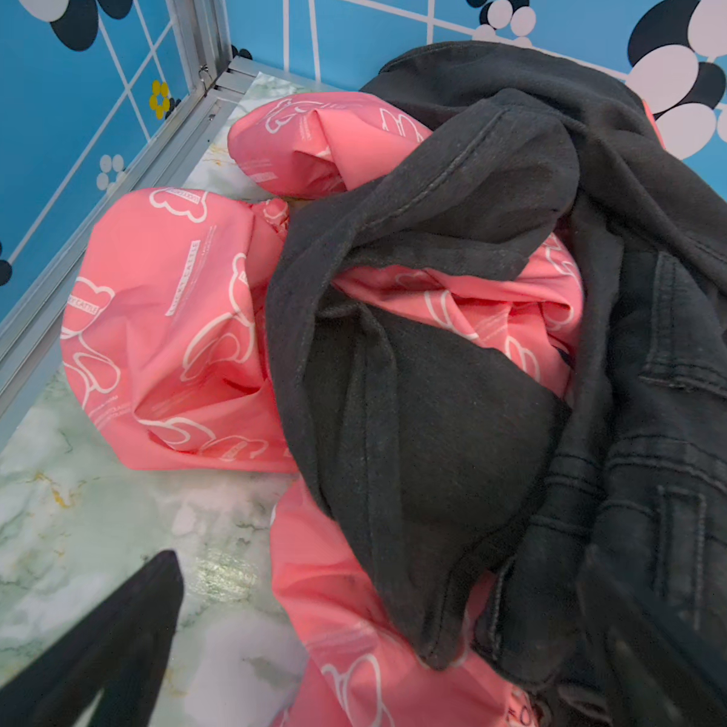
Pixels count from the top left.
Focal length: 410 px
How far is the black garment seen at <460, 475> displaced sideways from the gripper fingers (millimeters)?
Measured sideways from the fingers, the position of the black garment seen at <460, 475> is 39 mm to the right.

How far does the hand need to go straight ahead to be even with the black garment seen at <460, 475> (millimeters)?
The fingertips would draw even with the black garment seen at <460, 475> after a forward move of 71 mm.

